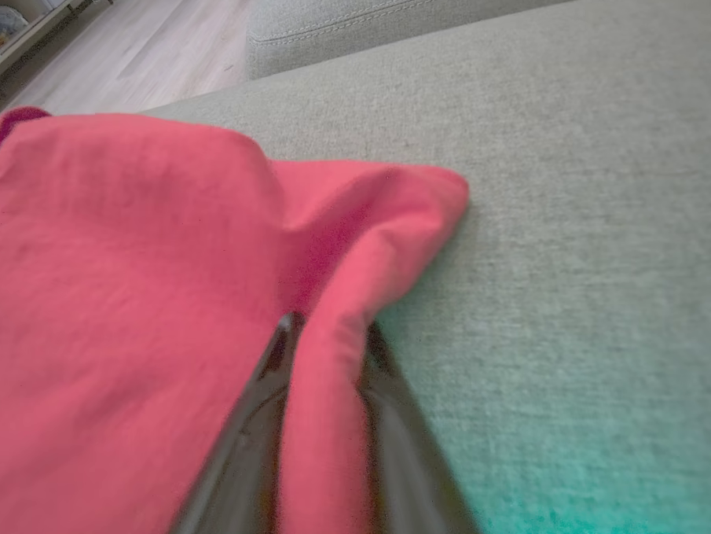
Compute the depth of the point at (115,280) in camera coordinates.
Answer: 98 mm
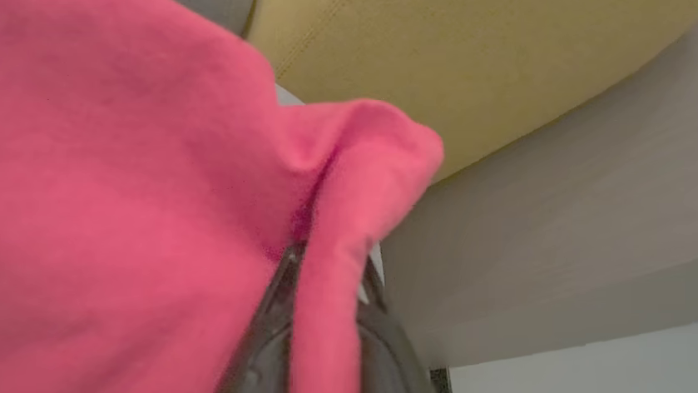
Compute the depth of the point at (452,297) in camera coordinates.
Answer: 527 mm
